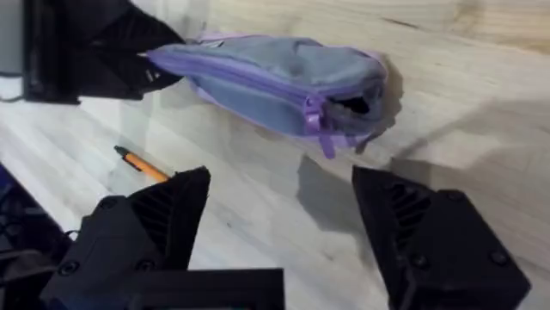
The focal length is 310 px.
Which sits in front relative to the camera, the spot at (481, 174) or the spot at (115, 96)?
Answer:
the spot at (481, 174)
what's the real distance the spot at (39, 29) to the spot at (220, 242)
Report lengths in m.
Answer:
0.263 m
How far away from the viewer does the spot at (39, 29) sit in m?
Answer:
0.251 m
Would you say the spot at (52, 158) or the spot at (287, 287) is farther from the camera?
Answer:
the spot at (52, 158)
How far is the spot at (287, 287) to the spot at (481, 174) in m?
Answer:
0.204 m
